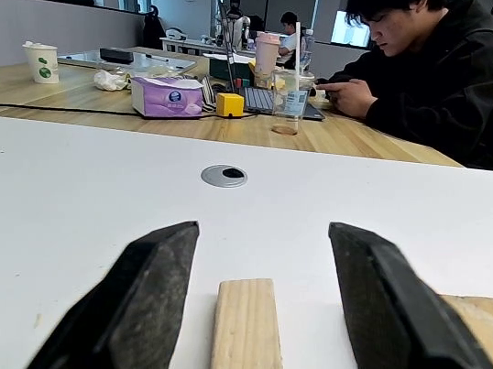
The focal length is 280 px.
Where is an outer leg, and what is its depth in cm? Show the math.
Position in the image: (246, 338)
Opposite edges: (213, 340), (279, 340)
Size in the image = 279 - 213 = 66 px
True size: about 3.5 cm
Distance = focal length * true size / size in the image = 280 * 3.5 / 66 = 14.8 cm
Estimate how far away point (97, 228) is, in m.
0.24
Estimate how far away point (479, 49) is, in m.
0.67
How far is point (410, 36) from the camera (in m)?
0.78
